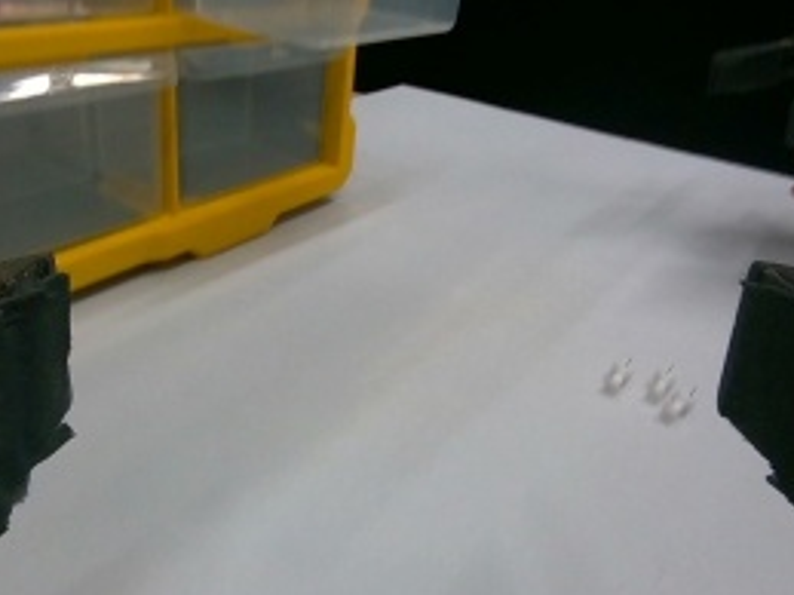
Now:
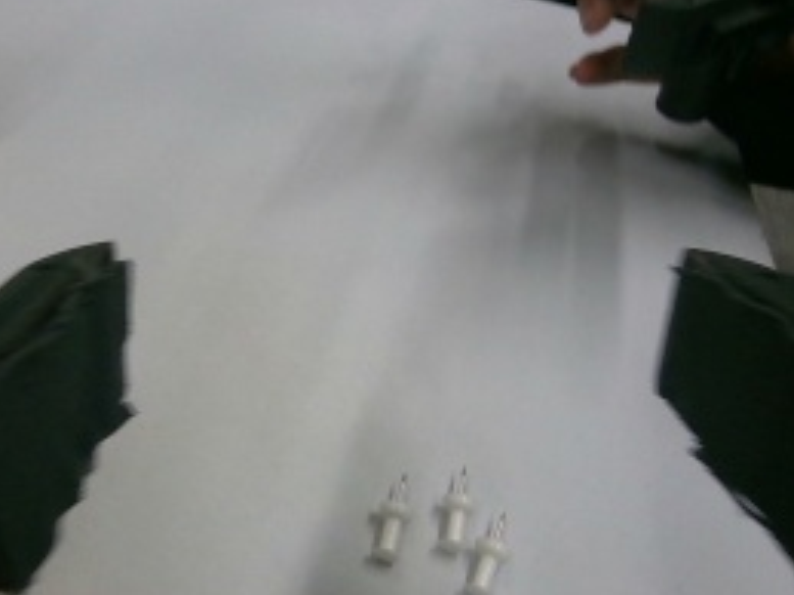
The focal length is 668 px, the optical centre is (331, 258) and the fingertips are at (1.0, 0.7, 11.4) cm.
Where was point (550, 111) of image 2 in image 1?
[783, 230]
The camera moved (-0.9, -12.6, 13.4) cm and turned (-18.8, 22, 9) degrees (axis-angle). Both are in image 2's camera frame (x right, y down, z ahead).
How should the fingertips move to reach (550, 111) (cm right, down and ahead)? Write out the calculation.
Same point in image 1: (783, 230)
Lens distortion: small
With the camera's turn undone = (783, 230) rotated by (18.8, -22, -9) degrees = (468, -27)
Shift in y = -27 − 111 = -138 px
Pixels from centre = -27 − 258 = -285 px
Depth = (focal length × move down − pixels from centre × move ahead) ÷ shift = (668 × (-12.6) − (-285) × 13.4) ÷ (-138) = (-8416.8 − (-3819)) ÷ (-138) = -4597.8 ÷ (-138) = 33.3 cm
Right of the camera = (x − centre x) × depth ÷ focal length = (550 − 331) × 33.3 ÷ 668 = 10.9 cm
Down from the camera = (y − centre y) × depth ÷ focal length = (111 − 258) × 33.3 ÷ 668 = -7.3 cm
Offset = (right, down, depth) − fingertips = (10.9, -7.3, 33.3) − (1.0, 0.7, 11.4) = (9.9, -8.0, 21.9) cm
Would the fingertips close on that exact spot? no
